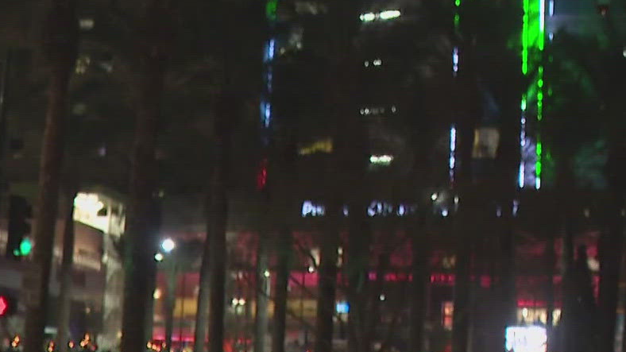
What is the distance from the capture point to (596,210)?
45151 mm

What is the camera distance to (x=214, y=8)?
31769 mm

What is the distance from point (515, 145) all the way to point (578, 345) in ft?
38.0

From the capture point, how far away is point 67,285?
25.8 metres

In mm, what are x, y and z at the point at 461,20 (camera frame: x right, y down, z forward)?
(3773, -3944, 35772)

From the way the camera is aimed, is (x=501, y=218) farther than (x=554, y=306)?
No

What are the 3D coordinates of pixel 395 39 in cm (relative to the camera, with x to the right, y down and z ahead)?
(204, -339, 3508)

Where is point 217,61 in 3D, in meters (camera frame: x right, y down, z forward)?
(-2.38, -2.86, 35.57)

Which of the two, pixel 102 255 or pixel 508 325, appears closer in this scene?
pixel 508 325

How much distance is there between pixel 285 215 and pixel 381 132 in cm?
404

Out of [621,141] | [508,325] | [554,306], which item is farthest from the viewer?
[554,306]

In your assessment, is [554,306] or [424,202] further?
[554,306]

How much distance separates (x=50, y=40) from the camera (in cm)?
2851

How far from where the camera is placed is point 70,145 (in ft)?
141

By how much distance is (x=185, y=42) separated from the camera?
1304 inches

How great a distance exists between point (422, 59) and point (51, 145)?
10964 mm

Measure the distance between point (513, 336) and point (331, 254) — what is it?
36290mm

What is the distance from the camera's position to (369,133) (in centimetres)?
3606

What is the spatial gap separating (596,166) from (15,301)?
95.4 feet

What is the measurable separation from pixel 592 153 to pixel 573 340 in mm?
6618

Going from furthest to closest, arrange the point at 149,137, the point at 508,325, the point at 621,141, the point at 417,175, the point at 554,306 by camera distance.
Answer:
the point at 554,306, the point at 508,325, the point at 621,141, the point at 417,175, the point at 149,137

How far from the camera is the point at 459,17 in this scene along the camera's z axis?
3581 centimetres

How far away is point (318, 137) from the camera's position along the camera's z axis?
123 feet
